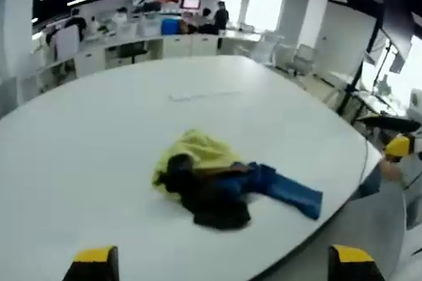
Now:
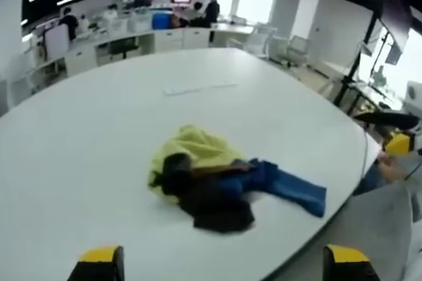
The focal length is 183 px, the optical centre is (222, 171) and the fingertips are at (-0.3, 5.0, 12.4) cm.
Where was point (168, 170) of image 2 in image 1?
[171, 170]
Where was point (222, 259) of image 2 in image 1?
[218, 255]
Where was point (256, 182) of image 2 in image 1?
[254, 184]
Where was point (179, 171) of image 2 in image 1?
[182, 171]
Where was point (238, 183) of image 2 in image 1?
[237, 184]
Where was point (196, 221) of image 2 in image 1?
[195, 218]
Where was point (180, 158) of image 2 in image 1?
[183, 159]
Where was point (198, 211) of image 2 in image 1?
[197, 209]
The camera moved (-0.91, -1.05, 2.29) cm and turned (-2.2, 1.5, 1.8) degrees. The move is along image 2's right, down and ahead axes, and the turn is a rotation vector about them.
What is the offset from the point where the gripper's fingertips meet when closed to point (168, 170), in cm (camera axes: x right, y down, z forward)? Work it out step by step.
In image 1: (171, 170)
Lens distortion: small
Without the rotation = (171, 170) rotated by (2.2, -1.5, -1.8) degrees = (166, 165)
Shift in y = 165 - 170 = -5 px, too small to triangulate
Depth ≈ 28.0 cm
Right of the camera ≈ -8.6 cm
Down from the camera ≈ -0.1 cm
From the fingertips = (right, down, depth) - fingertips = (-8.6, -0.1, 28.0) - (-0.3, 5.0, 12.4) = (-8.3, -5.1, 15.6) cm
If I closed now, would that point be between the fingertips? no
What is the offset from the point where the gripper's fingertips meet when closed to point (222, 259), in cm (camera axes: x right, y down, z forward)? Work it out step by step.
In image 1: (218, 255)
Lens distortion: too large to triangulate
Depth ≈ 26.6 cm
Right of the camera ≈ 0.0 cm
Down from the camera ≈ 14.1 cm
From the fingertips = (right, down, depth) - fingertips = (0.0, 14.1, 26.6) - (-0.3, 5.0, 12.4) = (0.3, 9.1, 14.2) cm
If I closed now, would that point be between the fingertips? no
